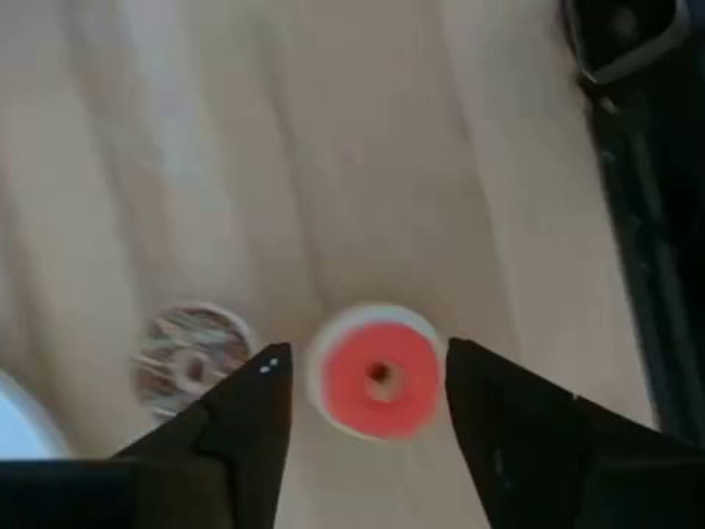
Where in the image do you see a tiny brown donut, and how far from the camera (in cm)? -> (188, 353), 17 centimeters
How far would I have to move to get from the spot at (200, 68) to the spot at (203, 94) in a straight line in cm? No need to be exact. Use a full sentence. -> The real-world distance between the spot at (200, 68) and the spot at (203, 94) is approximately 1 centimeter.
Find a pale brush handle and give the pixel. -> I don't see a pale brush handle.
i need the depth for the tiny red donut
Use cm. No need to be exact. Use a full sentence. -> The picture puts the tiny red donut at a depth of 17 centimeters.
